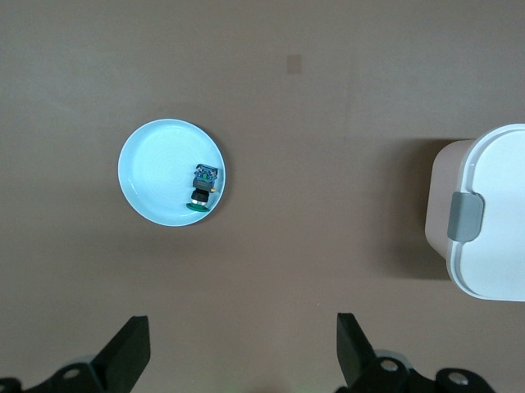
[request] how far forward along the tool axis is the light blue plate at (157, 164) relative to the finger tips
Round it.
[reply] 40 centimetres
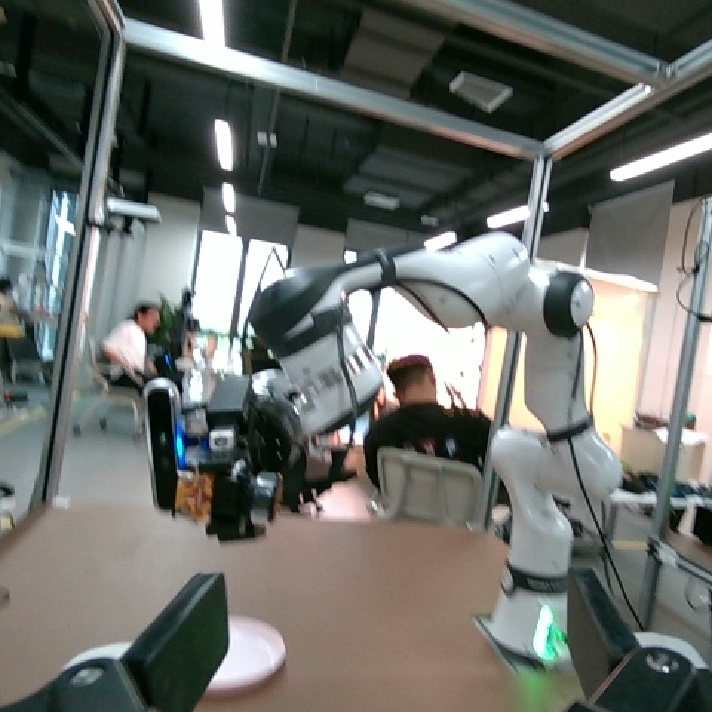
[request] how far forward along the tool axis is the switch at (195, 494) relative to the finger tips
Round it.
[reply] 36 centimetres
